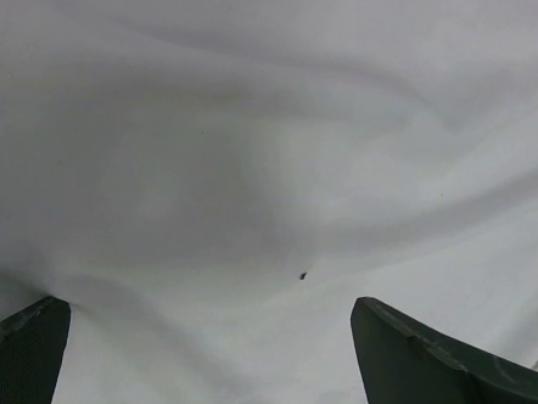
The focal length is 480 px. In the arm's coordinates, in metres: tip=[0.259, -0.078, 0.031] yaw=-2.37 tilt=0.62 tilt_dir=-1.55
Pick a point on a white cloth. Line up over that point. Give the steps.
White cloth: at (140, 139)
Spot straight below the gripper: (186, 276)
Offset right in the picture ≈ -0.013 m
Offset up in the picture ≈ 0.049 m
Picture right, in the arm's axes = (cos(yaw), sin(yaw)) = (cos(-2.37), sin(-2.37)) = (-0.717, -0.697)
Picture up, in the arm's axes = (-sin(yaw), cos(yaw)) = (0.697, -0.717)
Move = offset right × picture right + offset up × picture up = -0.013 × (-0.717, -0.697) + 0.049 × (0.697, -0.717) = (0.043, -0.026) m
New position = tip + move = (0.259, -0.078) + (0.043, -0.026) = (0.302, -0.104) m
Length of the move = √(0.043² + (-0.026)²) = 0.050 m
Lined up already (within 0.02 m)? 0.050 ≥ 0.02, so no
